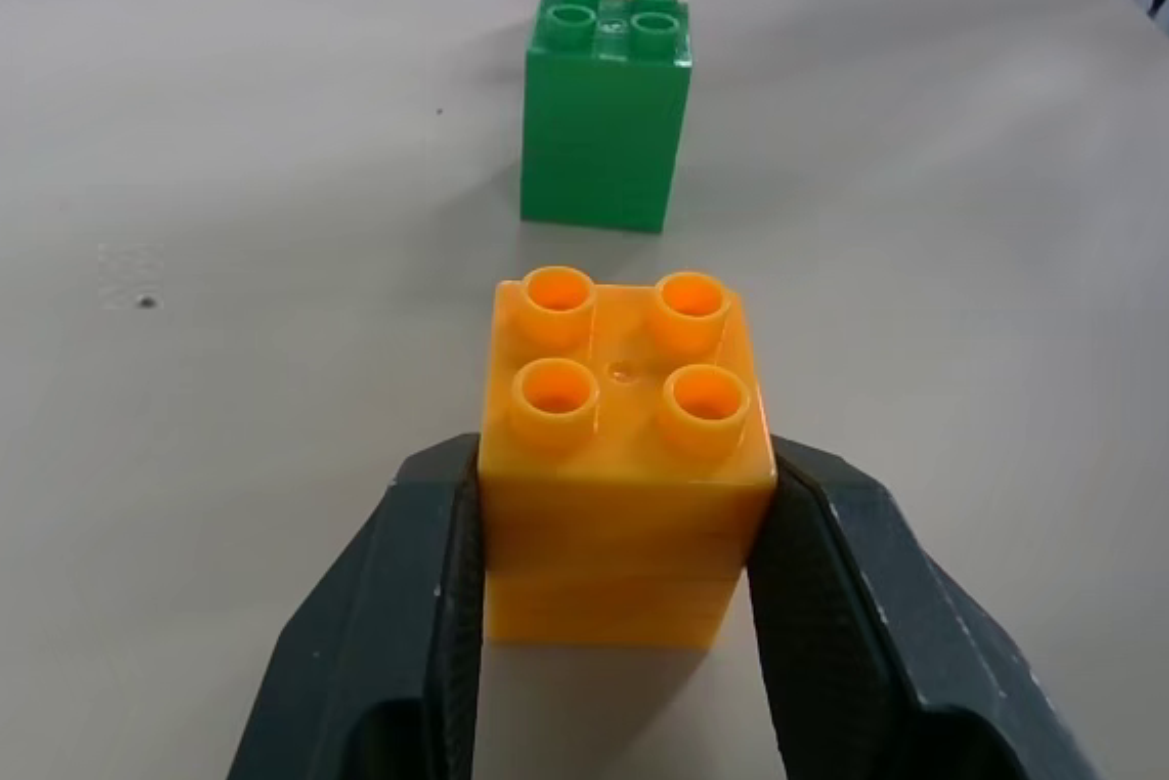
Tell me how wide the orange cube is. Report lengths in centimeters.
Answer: Roughly 3.1 centimetres.
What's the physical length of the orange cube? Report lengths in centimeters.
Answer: Roughly 4.5 centimetres.
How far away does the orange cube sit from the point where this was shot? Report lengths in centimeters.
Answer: Roughly 8.5 centimetres.
